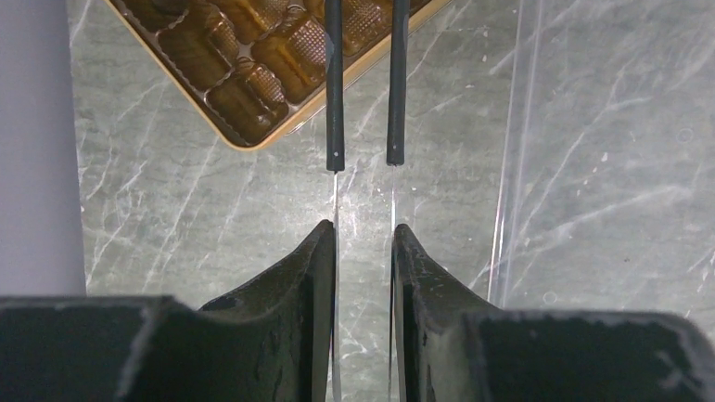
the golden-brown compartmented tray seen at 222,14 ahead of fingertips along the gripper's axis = 14.2 centimeters.
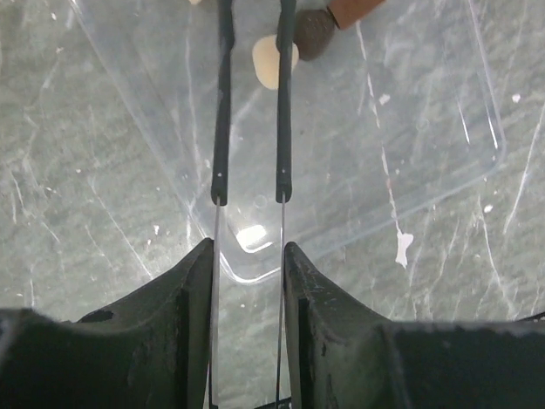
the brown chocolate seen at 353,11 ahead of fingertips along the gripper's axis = 17.5 centimeters.
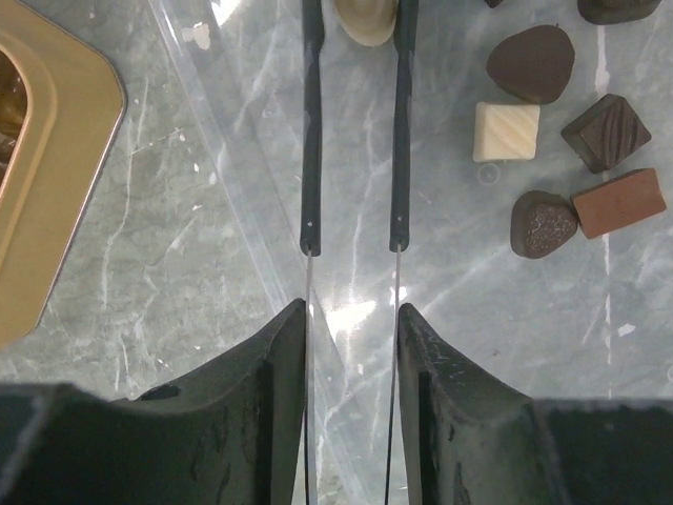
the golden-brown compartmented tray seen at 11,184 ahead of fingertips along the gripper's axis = 5.4 centimeters.
